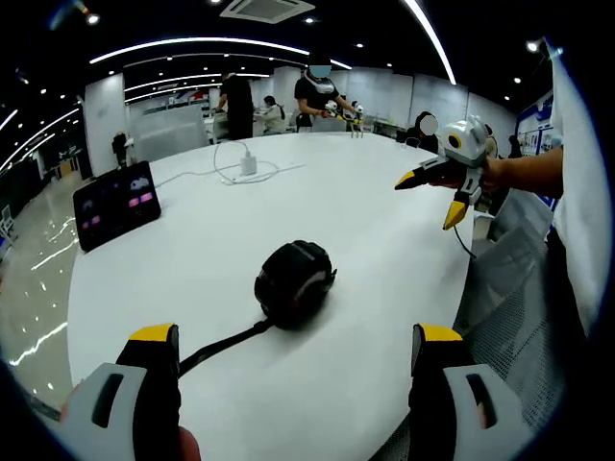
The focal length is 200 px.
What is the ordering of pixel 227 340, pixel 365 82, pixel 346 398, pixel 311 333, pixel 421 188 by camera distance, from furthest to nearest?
pixel 365 82
pixel 421 188
pixel 311 333
pixel 227 340
pixel 346 398

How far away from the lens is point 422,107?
398.4 cm

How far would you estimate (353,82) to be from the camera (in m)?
5.054

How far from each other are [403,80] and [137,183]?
21.170ft

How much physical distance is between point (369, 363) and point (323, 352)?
0.181 ft

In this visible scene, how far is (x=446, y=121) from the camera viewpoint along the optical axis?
12.050 feet

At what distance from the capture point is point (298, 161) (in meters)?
0.729

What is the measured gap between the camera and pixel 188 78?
402.7 centimetres

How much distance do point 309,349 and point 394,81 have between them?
6.572m

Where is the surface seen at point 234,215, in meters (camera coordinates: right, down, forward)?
(-0.138, -0.036, 0.405)

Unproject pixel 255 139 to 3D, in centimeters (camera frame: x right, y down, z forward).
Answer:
(-27.3, -54.8, 108.4)

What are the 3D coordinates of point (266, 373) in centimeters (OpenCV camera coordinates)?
(-3.6, 14.5, 17.3)

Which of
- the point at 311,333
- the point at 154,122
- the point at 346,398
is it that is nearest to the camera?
the point at 346,398

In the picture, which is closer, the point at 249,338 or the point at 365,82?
the point at 249,338

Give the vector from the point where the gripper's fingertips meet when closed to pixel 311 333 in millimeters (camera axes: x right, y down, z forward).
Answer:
(8, 58, 100)

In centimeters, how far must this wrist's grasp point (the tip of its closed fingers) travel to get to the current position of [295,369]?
10.7

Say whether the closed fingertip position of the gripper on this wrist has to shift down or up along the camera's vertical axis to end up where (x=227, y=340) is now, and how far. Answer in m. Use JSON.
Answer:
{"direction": "down", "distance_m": 0.058}

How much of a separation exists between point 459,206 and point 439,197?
1.449 feet

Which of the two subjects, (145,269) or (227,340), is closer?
(227,340)

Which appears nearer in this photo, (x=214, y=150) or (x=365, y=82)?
(x=214, y=150)

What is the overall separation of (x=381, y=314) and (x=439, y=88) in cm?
617.1

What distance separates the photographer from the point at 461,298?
25.4 centimetres

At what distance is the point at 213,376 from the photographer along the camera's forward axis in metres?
0.158

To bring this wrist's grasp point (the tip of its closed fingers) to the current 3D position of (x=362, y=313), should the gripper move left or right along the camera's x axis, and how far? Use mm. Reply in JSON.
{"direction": "right", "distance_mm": 75}

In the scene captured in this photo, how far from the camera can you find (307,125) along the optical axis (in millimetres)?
1536

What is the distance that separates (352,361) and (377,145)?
4.559 feet

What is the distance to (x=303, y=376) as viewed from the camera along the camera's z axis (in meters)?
0.174
